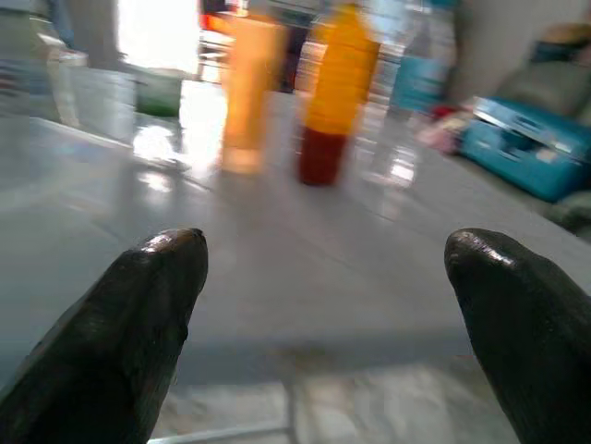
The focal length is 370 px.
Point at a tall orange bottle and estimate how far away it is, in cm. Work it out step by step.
Location: (247, 88)
Opposite edges: (225, 89), (270, 93)
Span in pixels = sqrt((270 - 225)^2 + (93 - 89)^2) = 45 px
Physical span ≈ 4.6 cm
Distance from the camera = focal length * physical span / span in pixels = 370 * 4.6 / 45 = 37.8 cm
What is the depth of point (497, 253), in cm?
8.2
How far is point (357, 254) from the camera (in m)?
0.305
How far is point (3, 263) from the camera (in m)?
0.219
